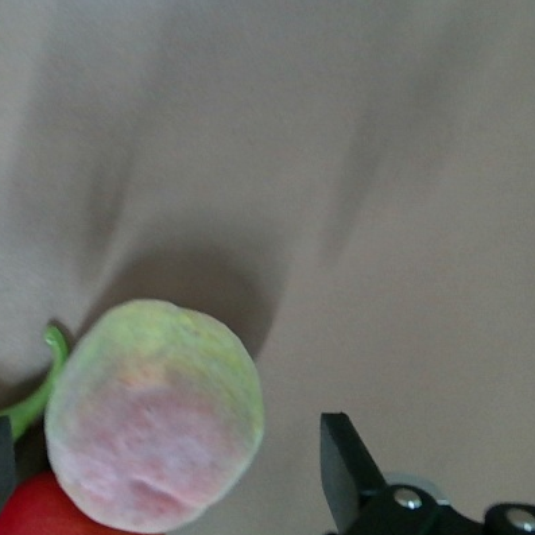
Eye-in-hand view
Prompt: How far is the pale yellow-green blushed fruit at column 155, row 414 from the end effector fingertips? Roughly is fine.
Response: About 0.01 m

